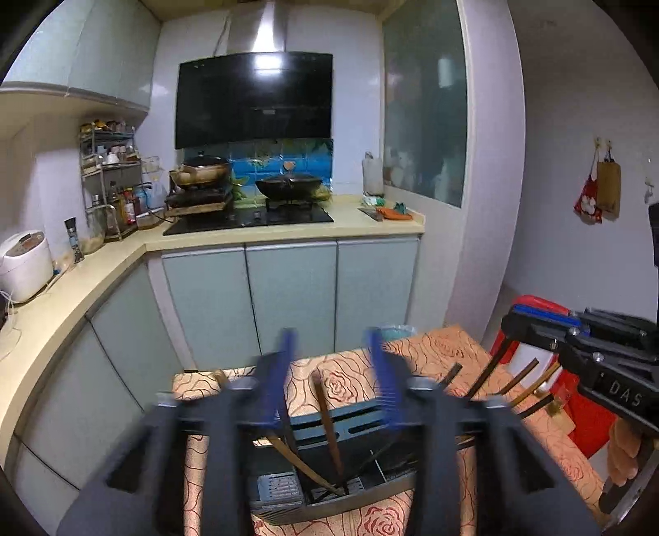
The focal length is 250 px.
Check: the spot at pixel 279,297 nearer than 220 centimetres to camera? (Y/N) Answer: Y
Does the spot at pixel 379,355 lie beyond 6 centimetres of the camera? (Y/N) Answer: Y
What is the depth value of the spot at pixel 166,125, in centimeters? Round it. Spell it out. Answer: one hundred five centimetres
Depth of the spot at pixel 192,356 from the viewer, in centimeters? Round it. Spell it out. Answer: one hundred eleven centimetres
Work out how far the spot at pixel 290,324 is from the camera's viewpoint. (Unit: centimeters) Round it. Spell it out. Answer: one hundred thirteen centimetres
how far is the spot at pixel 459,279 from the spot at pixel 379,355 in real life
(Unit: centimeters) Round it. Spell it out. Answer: ninety-two centimetres
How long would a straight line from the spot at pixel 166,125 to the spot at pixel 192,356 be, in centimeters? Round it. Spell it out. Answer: one hundred thirty centimetres
